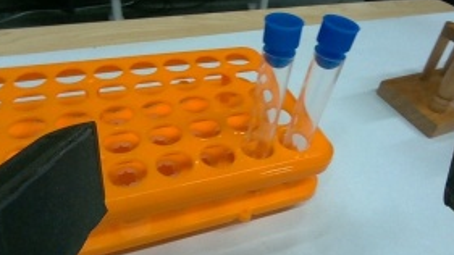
I'd like to know the width of the test tube at column 340, row 29. Tell me briefly. Answer: Looks like 14 mm.
is the blue cap at column 285, row 23 thinner than 37 mm across
(Y/N) Answer: Y
Please report the distance between the lens and the glossy orange plastic rack. Tell me briefly. Answer: 211 mm from the camera.
Report the point-to-point distance between the blue cap at column 285, row 23 and the glossy orange plastic rack at column 168, row 102. Tell me briefly. Answer: approx 96 mm
What does the blue cap at column 285, row 23 measure lengthwise? Tell me briefly. Answer: Best guess, 23 mm.
